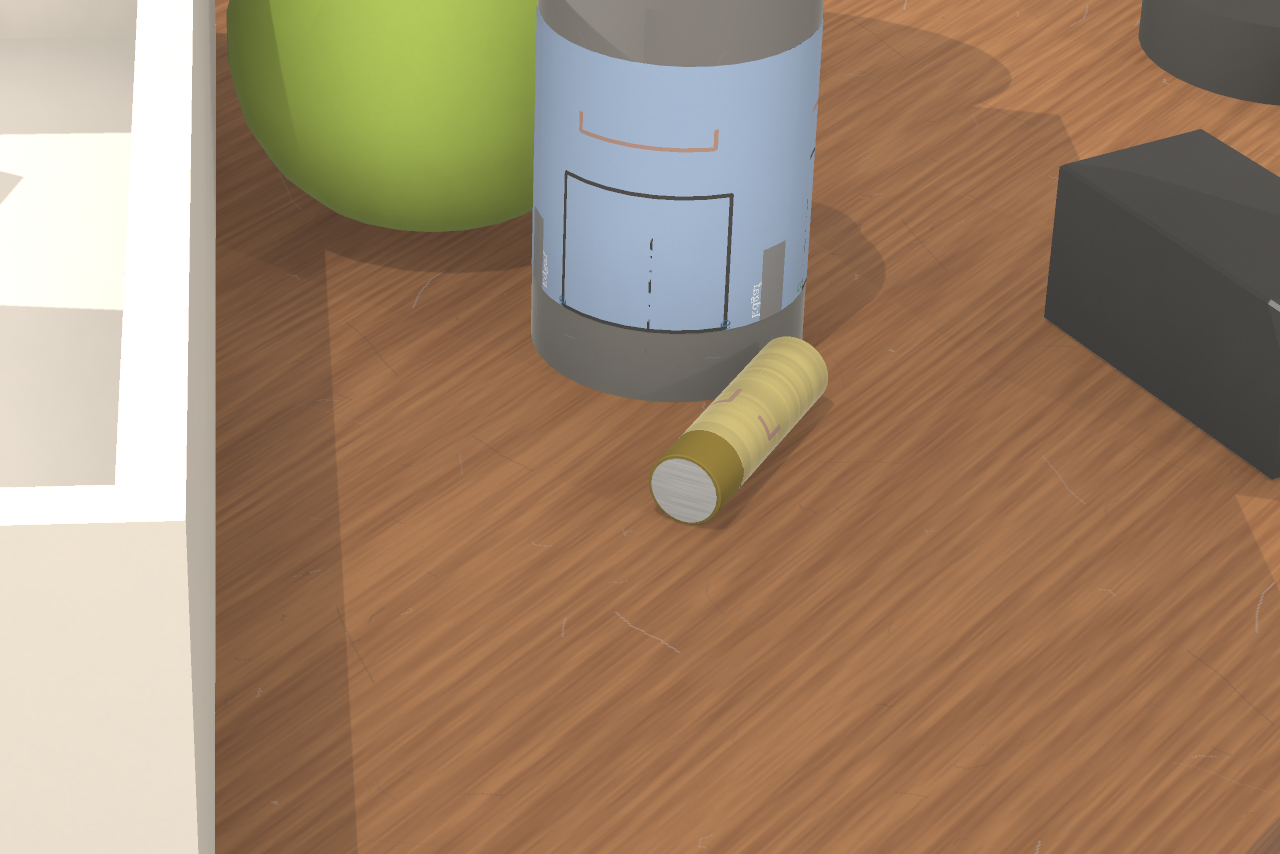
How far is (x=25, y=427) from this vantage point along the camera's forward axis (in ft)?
2.161

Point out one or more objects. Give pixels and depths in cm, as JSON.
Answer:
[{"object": "battery", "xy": [738, 431], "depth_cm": 64.6}]

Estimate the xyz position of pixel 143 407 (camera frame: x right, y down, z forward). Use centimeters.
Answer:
(-6.1, -0.2, 43.7)

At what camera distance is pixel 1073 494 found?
2.153 ft

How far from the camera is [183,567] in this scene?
419 millimetres

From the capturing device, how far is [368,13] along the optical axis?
688mm

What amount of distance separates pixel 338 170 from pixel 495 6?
0.152 ft

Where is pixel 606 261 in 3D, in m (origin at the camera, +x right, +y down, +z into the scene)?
(-0.006, -0.031, 0.668)

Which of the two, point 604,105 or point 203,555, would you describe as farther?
point 604,105

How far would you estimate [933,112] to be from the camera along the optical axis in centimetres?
79.4

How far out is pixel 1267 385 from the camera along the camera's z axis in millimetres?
656

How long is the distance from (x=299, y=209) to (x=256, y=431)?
0.297 feet

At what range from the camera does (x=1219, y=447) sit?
2.206 ft

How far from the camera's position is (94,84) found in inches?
30.92

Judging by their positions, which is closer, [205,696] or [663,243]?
[205,696]

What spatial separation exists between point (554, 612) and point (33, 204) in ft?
0.590

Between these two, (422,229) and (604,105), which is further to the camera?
(422,229)

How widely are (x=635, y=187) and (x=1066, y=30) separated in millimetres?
209
